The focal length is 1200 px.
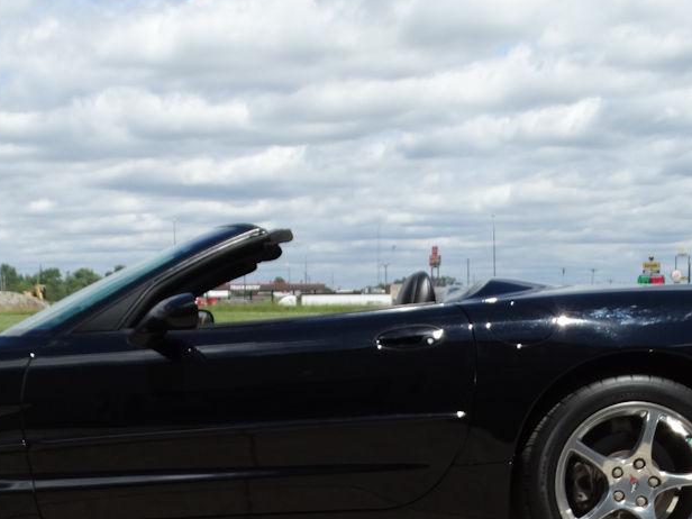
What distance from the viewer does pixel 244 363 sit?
3925mm

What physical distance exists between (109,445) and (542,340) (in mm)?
1468

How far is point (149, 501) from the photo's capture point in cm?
382

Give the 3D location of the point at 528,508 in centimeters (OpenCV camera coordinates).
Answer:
(60, 83, 401)

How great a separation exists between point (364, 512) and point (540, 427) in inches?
25.5

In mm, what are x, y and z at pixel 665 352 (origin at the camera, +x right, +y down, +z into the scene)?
(1051, 312, 4092)

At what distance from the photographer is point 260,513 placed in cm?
389

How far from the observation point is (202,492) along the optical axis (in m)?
3.84

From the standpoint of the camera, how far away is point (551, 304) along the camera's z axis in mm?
4147

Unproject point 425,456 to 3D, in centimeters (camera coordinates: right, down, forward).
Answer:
(26, 65, 395)

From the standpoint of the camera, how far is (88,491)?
149 inches

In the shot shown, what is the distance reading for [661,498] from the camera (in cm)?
405

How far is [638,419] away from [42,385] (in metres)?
1.97

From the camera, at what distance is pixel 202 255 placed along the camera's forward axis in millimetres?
4215

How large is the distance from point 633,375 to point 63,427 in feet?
6.23

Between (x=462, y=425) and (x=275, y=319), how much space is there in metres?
0.71

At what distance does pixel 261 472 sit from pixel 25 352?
88 cm

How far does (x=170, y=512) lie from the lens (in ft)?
12.6
